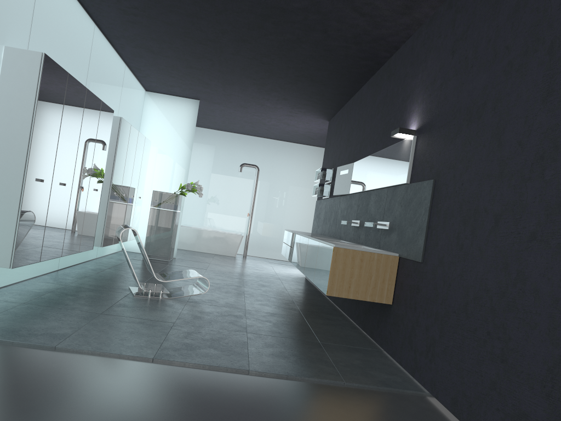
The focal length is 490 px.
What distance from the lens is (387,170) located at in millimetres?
6125

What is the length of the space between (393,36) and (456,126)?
239 centimetres

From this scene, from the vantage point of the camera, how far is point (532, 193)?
3.06 metres

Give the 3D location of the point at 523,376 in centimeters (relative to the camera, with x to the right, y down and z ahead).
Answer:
(144, 92, 287)

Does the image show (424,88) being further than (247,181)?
No

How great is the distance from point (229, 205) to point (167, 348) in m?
11.3

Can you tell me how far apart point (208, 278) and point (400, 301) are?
15.4ft

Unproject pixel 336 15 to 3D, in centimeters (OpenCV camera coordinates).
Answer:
(67, -247, 583)

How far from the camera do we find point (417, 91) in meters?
5.55

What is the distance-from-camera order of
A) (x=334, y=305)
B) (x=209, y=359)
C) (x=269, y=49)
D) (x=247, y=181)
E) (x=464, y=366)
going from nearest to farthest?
(x=464, y=366) → (x=209, y=359) → (x=269, y=49) → (x=334, y=305) → (x=247, y=181)

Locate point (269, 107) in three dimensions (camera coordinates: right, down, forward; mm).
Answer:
(-246, -2608, 11181)

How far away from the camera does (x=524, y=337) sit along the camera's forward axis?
2.92m

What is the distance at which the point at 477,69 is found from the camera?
4100mm

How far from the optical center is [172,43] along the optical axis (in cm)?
775

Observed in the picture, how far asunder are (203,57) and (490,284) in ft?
21.1

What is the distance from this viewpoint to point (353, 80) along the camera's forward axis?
8.25 meters

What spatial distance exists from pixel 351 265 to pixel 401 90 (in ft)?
8.03

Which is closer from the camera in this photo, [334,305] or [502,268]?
[502,268]

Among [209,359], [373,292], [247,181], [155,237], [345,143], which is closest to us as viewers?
[209,359]

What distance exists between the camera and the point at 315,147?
15564 millimetres

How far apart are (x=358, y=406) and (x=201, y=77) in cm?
754

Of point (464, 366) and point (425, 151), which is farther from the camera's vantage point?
point (425, 151)

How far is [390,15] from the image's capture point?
221 inches
